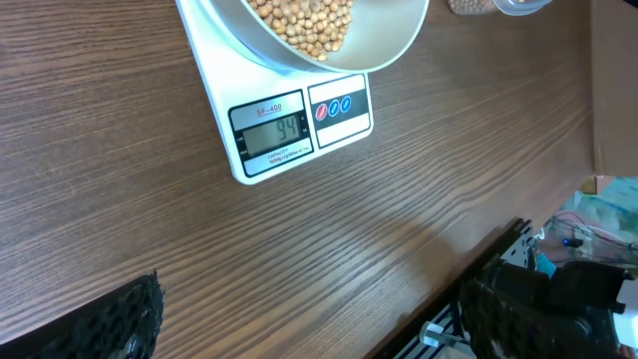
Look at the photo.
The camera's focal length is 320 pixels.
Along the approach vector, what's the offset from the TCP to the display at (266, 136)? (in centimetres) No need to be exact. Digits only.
17

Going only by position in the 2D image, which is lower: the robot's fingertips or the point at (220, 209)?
the robot's fingertips

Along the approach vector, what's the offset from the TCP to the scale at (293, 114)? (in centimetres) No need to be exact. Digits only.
19

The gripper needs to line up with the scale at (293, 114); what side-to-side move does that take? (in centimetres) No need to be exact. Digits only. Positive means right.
-2

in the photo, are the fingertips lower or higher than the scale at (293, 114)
lower

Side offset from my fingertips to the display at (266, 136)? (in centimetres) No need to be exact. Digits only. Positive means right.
-4

